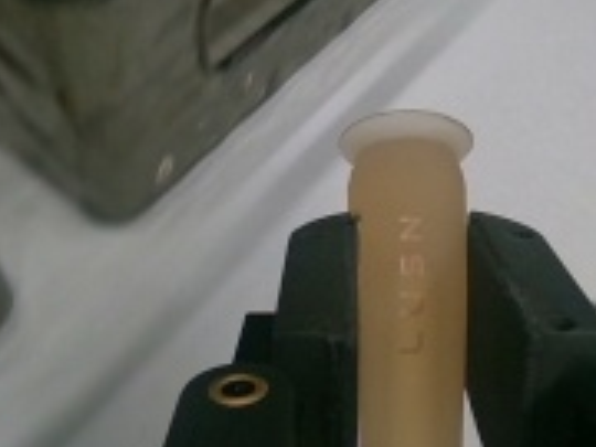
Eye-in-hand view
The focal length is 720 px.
the cream utensil handle depth value: 93 millimetres
